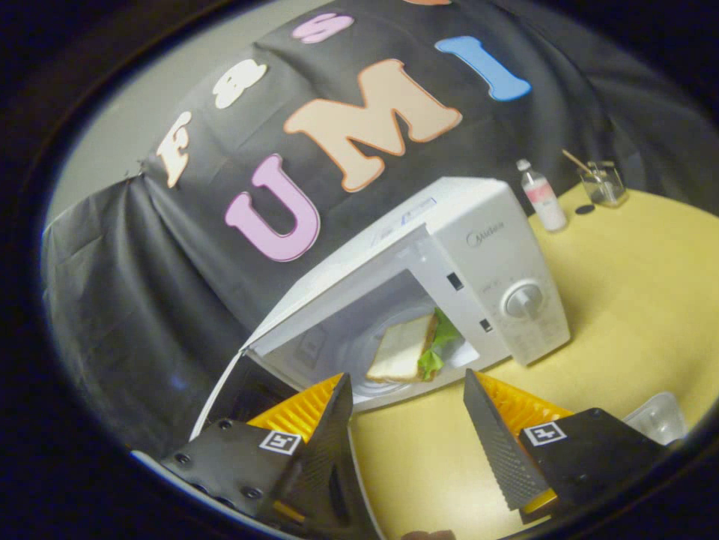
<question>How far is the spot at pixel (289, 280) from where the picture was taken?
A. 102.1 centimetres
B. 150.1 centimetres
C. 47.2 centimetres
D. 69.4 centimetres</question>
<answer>D</answer>
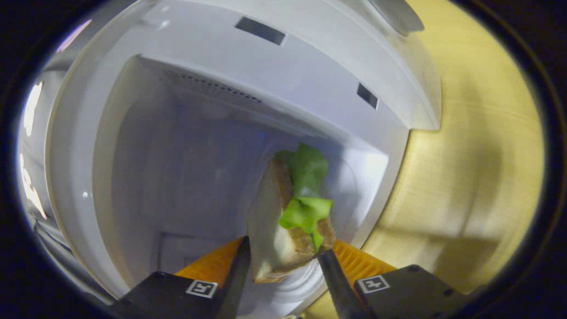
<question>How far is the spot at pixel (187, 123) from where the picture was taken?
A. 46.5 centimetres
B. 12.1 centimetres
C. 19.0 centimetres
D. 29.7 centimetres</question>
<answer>C</answer>
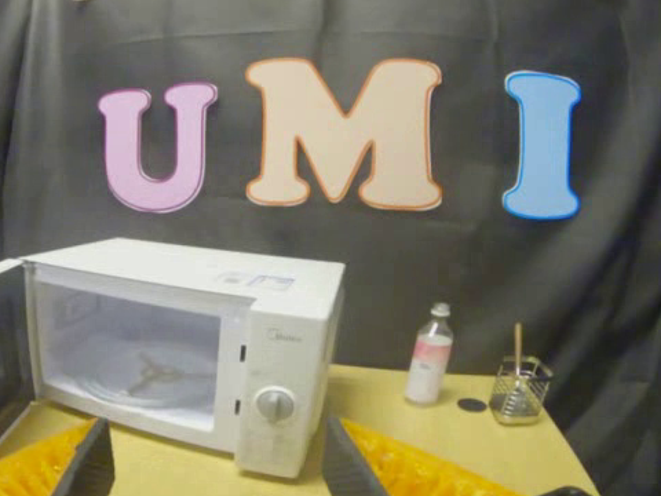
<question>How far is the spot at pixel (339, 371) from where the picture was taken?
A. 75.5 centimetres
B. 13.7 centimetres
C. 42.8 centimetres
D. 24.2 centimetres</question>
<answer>A</answer>
